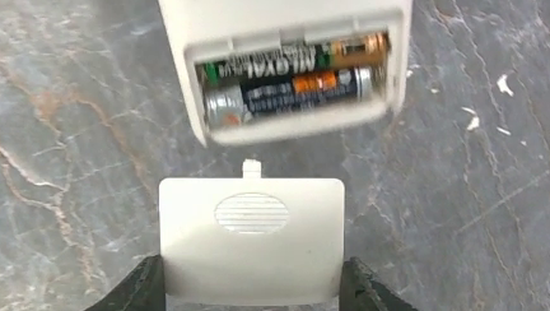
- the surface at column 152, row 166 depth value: 9.4 in
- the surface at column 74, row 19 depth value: 9.1 in
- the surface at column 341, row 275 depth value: 5.4 in
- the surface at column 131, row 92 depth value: 9.3 in
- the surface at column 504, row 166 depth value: 11.0 in
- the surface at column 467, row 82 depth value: 10.8 in
